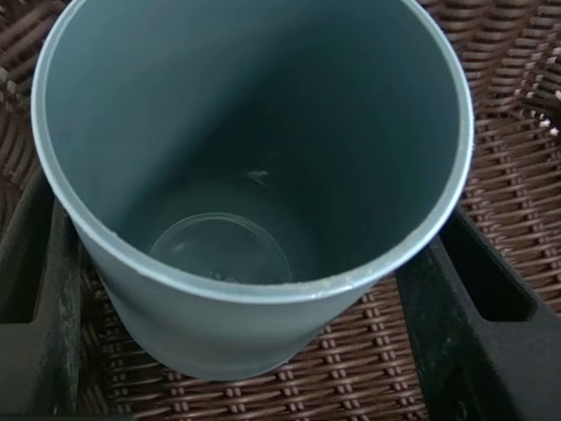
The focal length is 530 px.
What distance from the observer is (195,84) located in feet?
0.428

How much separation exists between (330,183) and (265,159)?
0.083 ft

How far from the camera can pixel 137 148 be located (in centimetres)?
13.5

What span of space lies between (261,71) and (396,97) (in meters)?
0.036

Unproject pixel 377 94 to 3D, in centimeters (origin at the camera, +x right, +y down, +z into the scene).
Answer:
(2.0, -2.4, 11.3)

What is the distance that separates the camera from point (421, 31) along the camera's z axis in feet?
0.321

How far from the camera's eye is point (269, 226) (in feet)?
0.583

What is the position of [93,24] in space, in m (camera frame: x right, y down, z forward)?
(-0.035, -0.035, 0.094)

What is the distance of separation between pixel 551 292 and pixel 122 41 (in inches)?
8.77

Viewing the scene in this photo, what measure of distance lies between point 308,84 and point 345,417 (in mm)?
147

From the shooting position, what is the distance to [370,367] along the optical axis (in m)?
0.224

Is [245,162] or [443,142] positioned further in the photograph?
[245,162]

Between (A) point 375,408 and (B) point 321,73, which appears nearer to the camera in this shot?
(B) point 321,73

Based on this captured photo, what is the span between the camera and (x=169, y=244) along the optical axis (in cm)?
17.3

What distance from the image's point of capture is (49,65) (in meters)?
0.081

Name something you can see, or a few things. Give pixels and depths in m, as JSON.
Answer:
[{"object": "teal-grey cup", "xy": [251, 129], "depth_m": 0.149}]

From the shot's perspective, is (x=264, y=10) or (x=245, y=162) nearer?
(x=264, y=10)

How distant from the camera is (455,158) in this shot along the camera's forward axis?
0.087 meters
